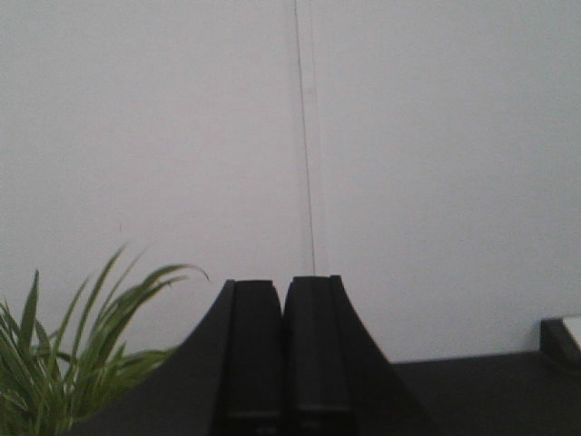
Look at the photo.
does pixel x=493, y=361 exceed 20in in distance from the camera Yes.
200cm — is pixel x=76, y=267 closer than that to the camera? Yes.
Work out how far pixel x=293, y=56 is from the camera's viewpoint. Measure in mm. ~826mm.
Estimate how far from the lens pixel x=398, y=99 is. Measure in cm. ~84.6cm.
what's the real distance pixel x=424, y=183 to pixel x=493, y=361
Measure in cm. ~38.9cm.
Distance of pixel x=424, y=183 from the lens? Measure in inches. ~34.1in.
